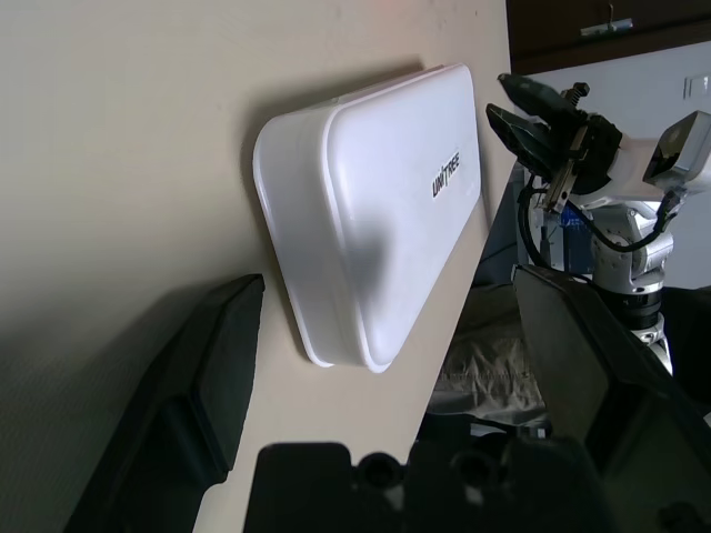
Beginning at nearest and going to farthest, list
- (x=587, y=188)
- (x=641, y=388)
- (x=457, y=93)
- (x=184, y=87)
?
1. (x=641, y=388)
2. (x=184, y=87)
3. (x=457, y=93)
4. (x=587, y=188)

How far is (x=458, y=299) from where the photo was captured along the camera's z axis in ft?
1.203

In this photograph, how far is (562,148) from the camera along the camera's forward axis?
0.406m

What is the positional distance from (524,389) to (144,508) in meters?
0.926

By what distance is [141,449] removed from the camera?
68 millimetres

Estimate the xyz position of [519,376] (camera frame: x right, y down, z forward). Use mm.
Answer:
(333, 219, 900)

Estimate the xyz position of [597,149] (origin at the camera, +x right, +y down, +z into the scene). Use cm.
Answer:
(21.4, -10.8, 38.9)

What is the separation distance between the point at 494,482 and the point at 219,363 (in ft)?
0.184

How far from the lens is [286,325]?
14.6 cm

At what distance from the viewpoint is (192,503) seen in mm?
83

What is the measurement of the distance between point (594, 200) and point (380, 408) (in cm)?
30.7

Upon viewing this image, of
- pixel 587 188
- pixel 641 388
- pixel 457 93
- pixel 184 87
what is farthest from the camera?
pixel 587 188

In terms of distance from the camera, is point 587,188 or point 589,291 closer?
point 589,291

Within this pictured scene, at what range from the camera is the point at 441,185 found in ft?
0.669

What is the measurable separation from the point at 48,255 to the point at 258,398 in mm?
73

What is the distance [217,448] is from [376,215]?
0.082 metres

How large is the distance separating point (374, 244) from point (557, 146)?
1.119ft

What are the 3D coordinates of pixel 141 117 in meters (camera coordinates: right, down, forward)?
(-0.047, -0.033, 0.094)

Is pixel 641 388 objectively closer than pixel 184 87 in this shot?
Yes

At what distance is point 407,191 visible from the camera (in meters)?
0.162

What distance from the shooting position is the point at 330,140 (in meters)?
0.116

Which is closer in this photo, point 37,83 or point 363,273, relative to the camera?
point 37,83

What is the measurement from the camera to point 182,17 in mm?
103
